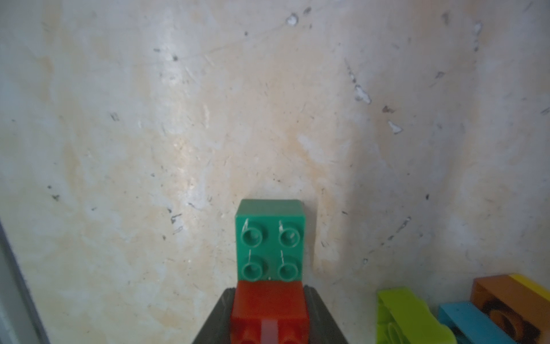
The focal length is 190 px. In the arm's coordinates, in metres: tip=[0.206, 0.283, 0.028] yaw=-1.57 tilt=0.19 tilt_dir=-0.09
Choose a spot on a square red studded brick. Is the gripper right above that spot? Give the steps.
Square red studded brick: at (269, 310)
Going straight down, the gripper lands at: (272, 293)
Offset right in the picture ≈ -0.002 m
Offset up in the picture ≈ 0.009 m (as if seen from straight overhead; perspective puts the point's pixel below the landing spot)
Picture right, in the arm's axes = (cos(yaw), sin(yaw)) = (cos(-1.57), sin(-1.57)) = (0.001, -1.000)
Picture up, in the arm's axes = (-sin(yaw), cos(yaw)) = (1.000, 0.001)
Move = offset right × picture right + offset up × picture up = -0.002 × (0.001, -1.000) + 0.009 × (1.000, 0.001) = (0.009, 0.002) m
New position = tip + move = (0.206, 0.283) + (0.009, 0.002) = (0.215, 0.285) m
Distance to move = √(0.009² + 0.002²) = 0.009 m
Lined up (within 0.02 m)? 0.009 < 0.02, so yes
